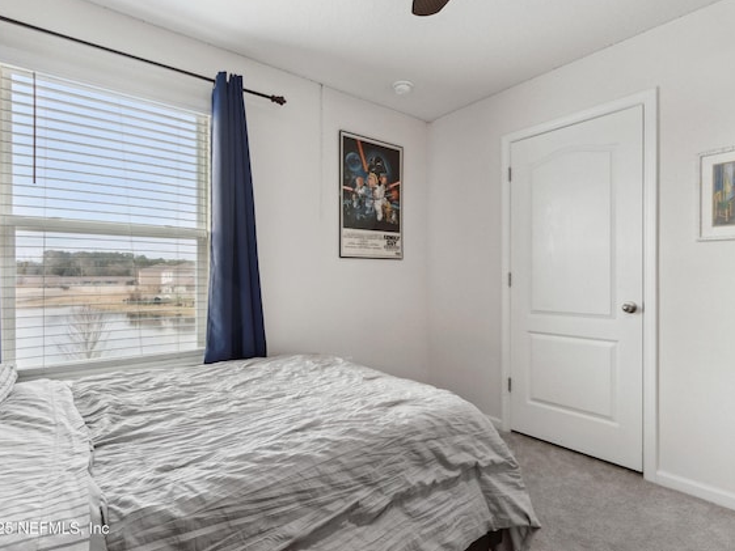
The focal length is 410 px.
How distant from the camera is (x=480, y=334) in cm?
311

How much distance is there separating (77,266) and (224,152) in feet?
3.06

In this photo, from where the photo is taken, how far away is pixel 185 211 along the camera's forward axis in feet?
7.96

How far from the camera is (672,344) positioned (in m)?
2.11

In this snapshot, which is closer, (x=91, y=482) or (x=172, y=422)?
(x=91, y=482)

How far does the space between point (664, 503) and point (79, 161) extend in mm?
3312

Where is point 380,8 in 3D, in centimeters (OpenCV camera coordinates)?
(7, -134, 206)

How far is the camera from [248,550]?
35.4 inches

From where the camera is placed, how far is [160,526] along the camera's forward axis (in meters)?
0.84

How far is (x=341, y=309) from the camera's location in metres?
3.00

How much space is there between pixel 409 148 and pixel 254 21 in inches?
61.1

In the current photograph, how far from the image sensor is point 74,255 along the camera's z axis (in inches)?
82.3

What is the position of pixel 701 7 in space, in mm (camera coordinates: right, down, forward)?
(1660, -1333, 1981)

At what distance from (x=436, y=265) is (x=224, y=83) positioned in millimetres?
2024

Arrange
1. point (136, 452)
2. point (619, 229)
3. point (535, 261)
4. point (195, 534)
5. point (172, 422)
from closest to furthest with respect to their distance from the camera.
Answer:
1. point (195, 534)
2. point (136, 452)
3. point (172, 422)
4. point (619, 229)
5. point (535, 261)

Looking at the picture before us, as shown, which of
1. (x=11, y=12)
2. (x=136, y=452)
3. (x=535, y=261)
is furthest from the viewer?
(x=535, y=261)

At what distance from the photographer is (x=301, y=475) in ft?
3.41

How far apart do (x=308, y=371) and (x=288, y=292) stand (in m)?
0.82

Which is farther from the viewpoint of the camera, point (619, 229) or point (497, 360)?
point (497, 360)

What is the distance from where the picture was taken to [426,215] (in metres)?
3.53

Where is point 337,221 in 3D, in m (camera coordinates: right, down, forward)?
(-0.21, -0.38, 2.97)

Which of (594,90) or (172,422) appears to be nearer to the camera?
(172,422)

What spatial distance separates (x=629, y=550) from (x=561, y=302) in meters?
1.36
